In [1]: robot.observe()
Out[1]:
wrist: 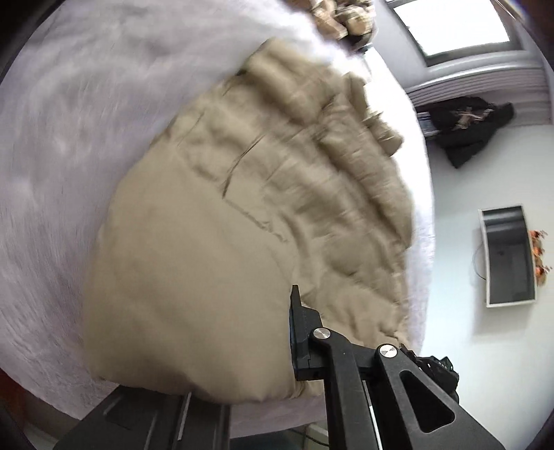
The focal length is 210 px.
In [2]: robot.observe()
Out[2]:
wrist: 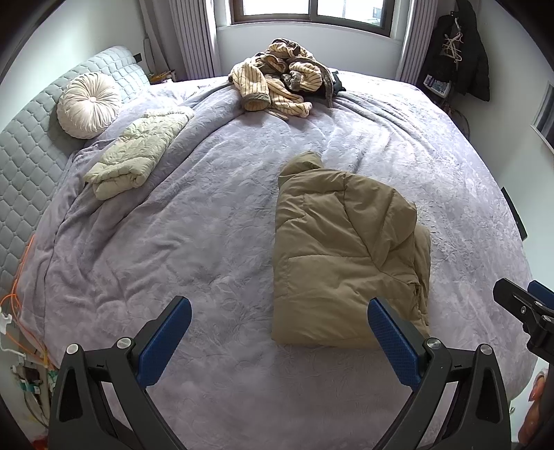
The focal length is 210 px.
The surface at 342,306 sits 27.1 cm from the camera.
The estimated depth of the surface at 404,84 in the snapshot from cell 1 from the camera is 128.9 cm.
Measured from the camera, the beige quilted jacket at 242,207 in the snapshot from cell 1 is 16.8 cm away.
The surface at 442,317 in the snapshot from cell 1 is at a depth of 109.1 cm.
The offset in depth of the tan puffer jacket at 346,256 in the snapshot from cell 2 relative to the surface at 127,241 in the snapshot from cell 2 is -14.5 cm.
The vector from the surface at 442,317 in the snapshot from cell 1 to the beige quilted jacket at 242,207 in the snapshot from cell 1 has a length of 160.4 cm.
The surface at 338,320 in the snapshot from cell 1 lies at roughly 22.9 cm from the camera.
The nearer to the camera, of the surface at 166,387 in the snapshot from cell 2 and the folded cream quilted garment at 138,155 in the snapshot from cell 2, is the surface at 166,387 in the snapshot from cell 2.
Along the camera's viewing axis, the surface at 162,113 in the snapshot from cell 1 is 17.0 cm out.
